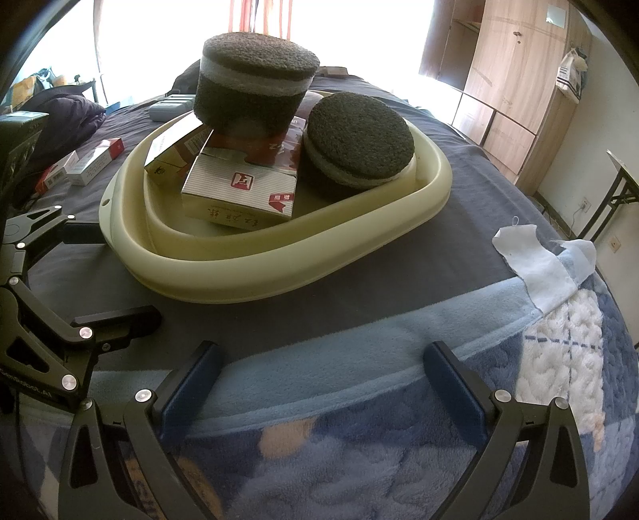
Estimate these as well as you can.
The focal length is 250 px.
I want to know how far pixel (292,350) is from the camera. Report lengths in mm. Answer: Close to 117 millimetres.
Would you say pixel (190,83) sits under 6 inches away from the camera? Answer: No
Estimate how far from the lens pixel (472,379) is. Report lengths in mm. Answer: Estimated at 76 millimetres.
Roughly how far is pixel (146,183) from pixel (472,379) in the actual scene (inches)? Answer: Around 9 inches, point to point.
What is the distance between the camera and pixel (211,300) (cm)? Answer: Approximately 10 centimetres.
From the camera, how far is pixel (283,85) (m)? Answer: The camera is 0.10 metres from pixel (283,85).
